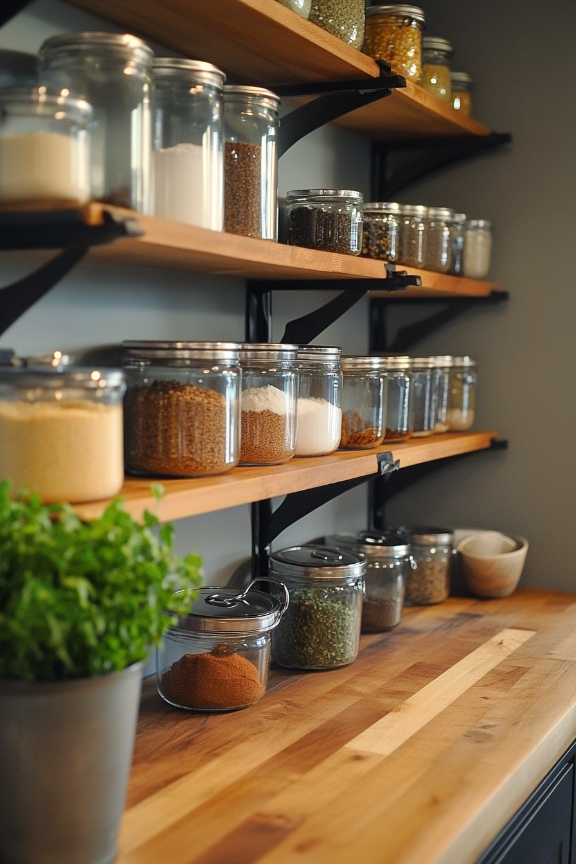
**Now find how far the glass jar of dried green herbs at <319, 607> is from the glass storage jar at <112, 107>. Report lengths in m.**
0.82 metres

**Now find how far the jar filled with lentil at <251, 162> is from the silver metal jar lid at <317, 562>. Report lengths in m.**
0.60 metres

**Now find how far the spot at <537, 465> is from the spot at <208, 94>. Report lengths in m.**
1.18 metres

**Now find how far the spot at <454, 146> is from the spot at <575, 267>. Report lengths in m.**
0.31 metres

**Estimate the distance from the camera to the glass storage jar at <112, 107>. Report lengths in m.**
1.69 metres

